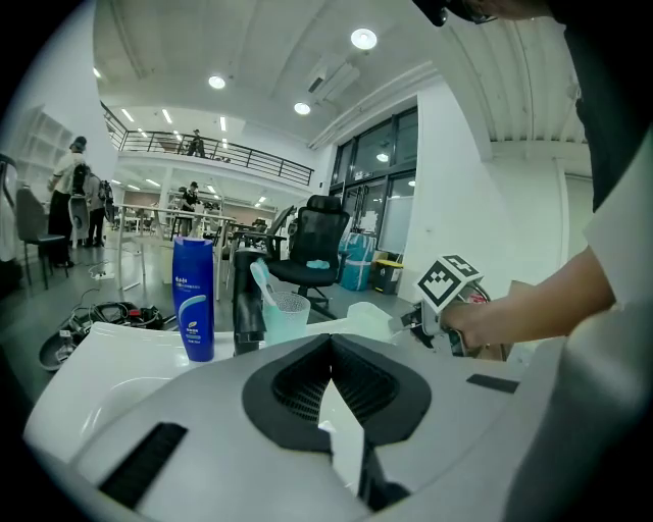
1. The point at 423,152: how much farther than the blue shampoo bottle @ 194,301?
A. 3.49 m B. 1.96 m
B. 1.96 m
2. Who's farther from the camera here, the black faucet @ 249,305 or the point at 337,243?
A. the black faucet @ 249,305 B. the point at 337,243
B. the point at 337,243
3. Please give distance of the blue shampoo bottle @ 194,301 from the black faucet @ 249,305.
A. 0.02 m B. 0.08 m C. 0.04 m D. 0.01 m
B. 0.08 m
